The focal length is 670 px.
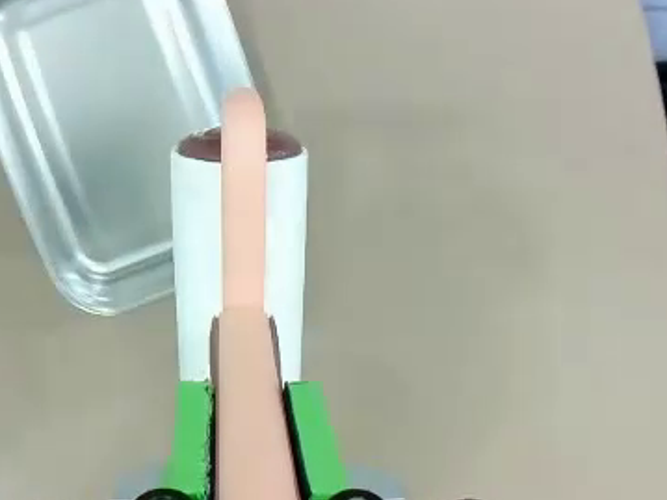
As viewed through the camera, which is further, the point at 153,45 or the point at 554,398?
the point at 554,398

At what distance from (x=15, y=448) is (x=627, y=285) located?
476 mm

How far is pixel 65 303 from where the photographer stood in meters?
0.368

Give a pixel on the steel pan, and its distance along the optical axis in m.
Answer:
(106, 101), 0.356 m

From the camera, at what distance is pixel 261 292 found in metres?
0.183

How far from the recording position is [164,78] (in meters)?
0.365

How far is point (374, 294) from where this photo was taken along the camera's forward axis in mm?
440

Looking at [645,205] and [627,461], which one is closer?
[645,205]

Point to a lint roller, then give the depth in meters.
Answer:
(240, 250), 0.182 meters

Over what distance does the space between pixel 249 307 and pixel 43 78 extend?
23.7 cm

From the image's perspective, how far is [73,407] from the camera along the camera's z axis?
0.380 metres

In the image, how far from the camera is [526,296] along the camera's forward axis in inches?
19.18

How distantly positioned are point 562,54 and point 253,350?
1.279ft

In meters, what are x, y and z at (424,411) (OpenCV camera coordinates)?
(0.067, 0.115, 0.473)

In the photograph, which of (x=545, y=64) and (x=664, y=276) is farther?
(x=664, y=276)

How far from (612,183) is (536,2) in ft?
0.500

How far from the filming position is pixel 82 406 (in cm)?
38.2

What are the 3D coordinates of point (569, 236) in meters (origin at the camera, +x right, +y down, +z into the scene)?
(0.180, -0.010, 0.493)

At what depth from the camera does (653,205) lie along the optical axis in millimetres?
523
